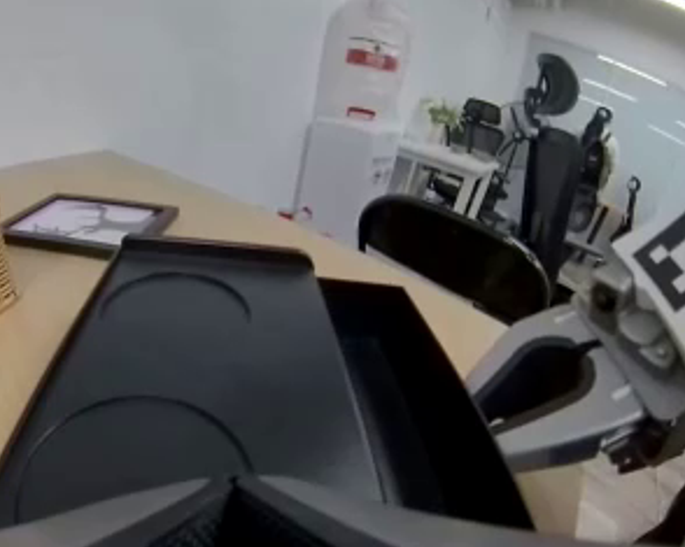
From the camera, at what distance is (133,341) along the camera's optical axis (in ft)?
0.475

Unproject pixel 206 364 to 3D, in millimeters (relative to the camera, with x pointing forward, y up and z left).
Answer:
(149, -42, 61)

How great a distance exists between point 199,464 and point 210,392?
3.5 centimetres

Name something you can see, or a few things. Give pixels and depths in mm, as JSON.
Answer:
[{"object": "black box", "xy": [168, 392], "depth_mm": 128}]

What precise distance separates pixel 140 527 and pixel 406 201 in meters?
0.727

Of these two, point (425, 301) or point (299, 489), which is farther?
point (425, 301)

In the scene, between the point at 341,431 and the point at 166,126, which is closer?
the point at 341,431

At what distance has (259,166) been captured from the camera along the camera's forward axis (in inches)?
47.74

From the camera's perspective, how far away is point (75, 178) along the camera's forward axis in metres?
0.505

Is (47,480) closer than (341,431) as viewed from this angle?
Yes

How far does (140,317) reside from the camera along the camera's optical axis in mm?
160

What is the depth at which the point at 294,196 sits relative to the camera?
1.450 m

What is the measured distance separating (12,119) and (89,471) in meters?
0.797

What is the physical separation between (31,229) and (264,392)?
0.379m

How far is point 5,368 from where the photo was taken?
16.1 cm

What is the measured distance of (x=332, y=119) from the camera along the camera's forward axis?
1328 millimetres

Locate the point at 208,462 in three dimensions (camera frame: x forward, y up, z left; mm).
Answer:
(108, -68, 45)

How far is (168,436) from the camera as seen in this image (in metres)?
0.111
